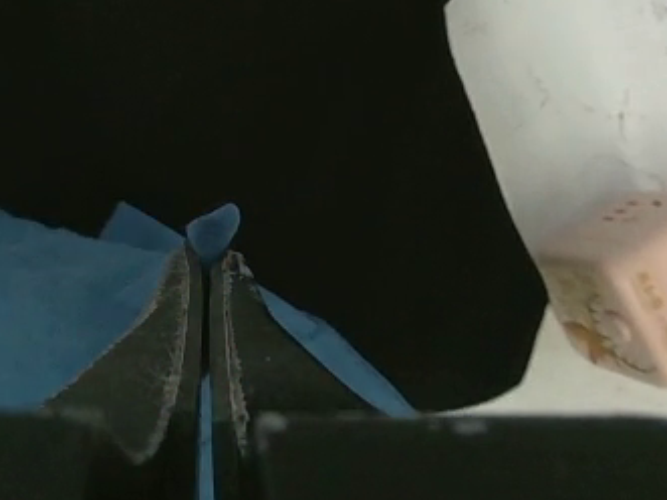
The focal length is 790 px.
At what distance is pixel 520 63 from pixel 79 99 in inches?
7.57

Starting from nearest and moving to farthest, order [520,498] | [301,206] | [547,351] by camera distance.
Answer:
[520,498] < [301,206] < [547,351]

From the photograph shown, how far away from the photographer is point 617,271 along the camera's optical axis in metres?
0.306

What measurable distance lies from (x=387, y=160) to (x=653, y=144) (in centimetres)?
14.8

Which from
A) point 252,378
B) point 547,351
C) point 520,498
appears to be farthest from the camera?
point 547,351

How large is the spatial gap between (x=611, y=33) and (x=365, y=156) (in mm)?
148

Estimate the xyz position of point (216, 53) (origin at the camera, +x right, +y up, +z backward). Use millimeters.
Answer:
(-41, 69, -272)

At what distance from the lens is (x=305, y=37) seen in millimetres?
279

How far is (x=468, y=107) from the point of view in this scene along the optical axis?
30.0cm

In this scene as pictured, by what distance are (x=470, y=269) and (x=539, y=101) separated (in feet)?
0.328

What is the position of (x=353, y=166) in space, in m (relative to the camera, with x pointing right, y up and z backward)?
(0.007, 0.031, -0.288)

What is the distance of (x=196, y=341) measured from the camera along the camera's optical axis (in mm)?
100

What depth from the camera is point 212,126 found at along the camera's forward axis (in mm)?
275

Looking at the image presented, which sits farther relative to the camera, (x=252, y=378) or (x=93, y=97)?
(x=93, y=97)

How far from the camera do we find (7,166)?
25.9 centimetres

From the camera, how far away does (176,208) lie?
27.4cm

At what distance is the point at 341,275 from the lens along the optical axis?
0.291 metres

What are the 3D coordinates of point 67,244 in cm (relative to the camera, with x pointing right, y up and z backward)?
(-8.5, 0.1, -24.6)

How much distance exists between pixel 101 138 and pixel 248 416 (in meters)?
0.210

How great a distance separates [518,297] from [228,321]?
0.207 m

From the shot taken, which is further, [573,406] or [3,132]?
[573,406]

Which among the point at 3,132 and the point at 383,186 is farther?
the point at 383,186

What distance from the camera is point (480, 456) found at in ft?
0.114
